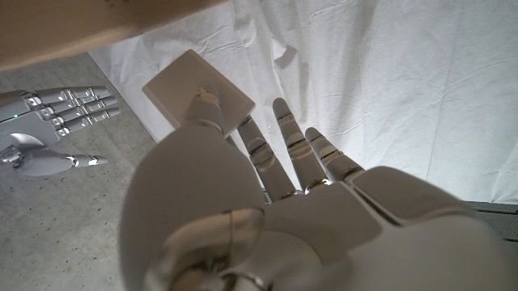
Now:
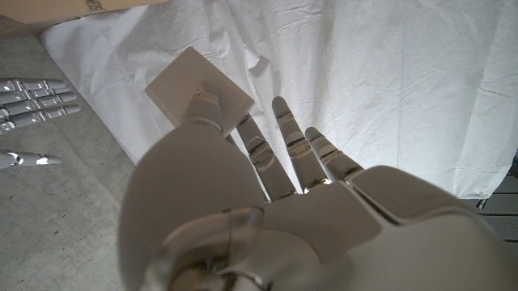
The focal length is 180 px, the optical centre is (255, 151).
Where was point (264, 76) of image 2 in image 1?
[290, 67]
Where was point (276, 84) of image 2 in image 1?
[303, 76]
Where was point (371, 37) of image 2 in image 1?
[418, 25]
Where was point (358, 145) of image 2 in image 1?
[388, 141]
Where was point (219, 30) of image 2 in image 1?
[245, 17]
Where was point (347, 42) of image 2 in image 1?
[388, 31]
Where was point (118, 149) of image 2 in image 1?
[146, 135]
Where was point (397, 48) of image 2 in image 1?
[449, 37]
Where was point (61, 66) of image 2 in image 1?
[93, 56]
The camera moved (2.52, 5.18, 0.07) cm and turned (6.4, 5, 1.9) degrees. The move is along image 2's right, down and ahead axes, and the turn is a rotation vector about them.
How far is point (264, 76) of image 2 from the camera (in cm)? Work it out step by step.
In image 1: (290, 67)
Lens distortion: small, but non-square pixels can throw off triangulation
Depth ≈ 62.0 cm
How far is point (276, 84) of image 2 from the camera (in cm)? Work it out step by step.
In image 1: (303, 76)
Lens distortion: small, but non-square pixels can throw off triangulation
Depth ≈ 62.3 cm
